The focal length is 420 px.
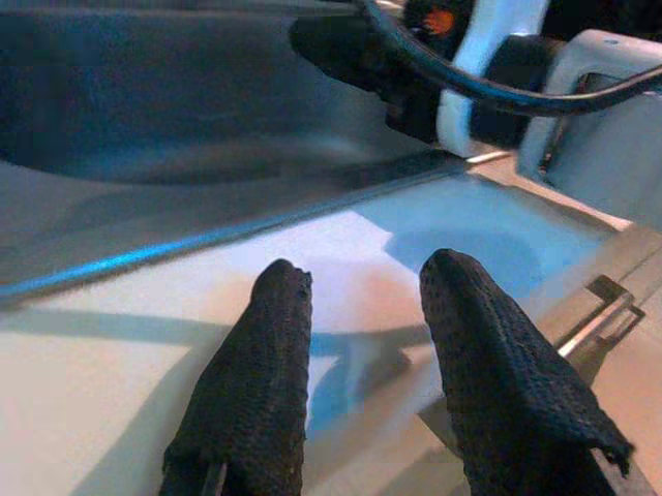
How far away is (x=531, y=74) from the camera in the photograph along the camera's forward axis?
0.503 ft

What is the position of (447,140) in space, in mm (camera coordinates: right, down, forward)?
(52, -50, 190)

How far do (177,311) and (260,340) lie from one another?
0.042 metres

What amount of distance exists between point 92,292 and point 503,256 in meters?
0.131

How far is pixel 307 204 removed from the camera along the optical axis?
0.145 metres

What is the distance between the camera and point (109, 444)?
0.264 feet

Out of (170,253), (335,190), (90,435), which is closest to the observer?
(90,435)

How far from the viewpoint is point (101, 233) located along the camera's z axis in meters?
0.111

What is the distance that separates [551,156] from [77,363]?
167 millimetres

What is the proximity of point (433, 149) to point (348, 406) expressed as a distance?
13.9 cm

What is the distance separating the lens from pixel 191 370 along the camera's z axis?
9.2cm

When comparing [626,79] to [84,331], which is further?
[626,79]

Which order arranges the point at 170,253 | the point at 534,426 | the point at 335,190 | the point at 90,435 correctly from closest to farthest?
the point at 534,426 → the point at 90,435 → the point at 170,253 → the point at 335,190

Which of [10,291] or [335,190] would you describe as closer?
[10,291]

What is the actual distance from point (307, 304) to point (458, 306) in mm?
29

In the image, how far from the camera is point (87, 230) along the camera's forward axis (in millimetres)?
111

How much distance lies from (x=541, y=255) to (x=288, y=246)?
9.4cm

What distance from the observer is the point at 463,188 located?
183mm

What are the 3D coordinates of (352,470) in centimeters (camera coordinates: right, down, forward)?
(0.5, 5.9, 11.1)

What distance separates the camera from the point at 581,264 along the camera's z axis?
6.42 inches

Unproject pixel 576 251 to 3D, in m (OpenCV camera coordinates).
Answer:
(0.094, 0.001, 0.162)

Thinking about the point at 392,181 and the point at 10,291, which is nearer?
the point at 10,291

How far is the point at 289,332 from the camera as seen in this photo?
0.072 meters
